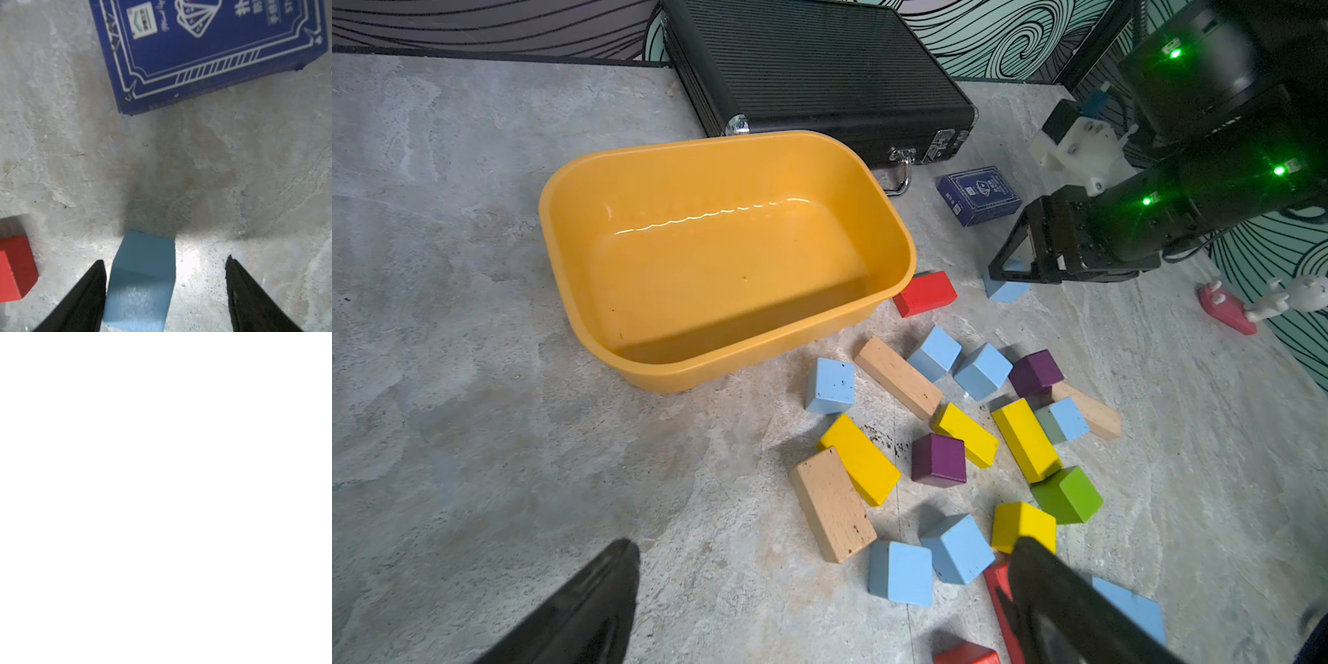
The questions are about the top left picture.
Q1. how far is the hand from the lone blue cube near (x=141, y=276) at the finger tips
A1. 1.8 cm

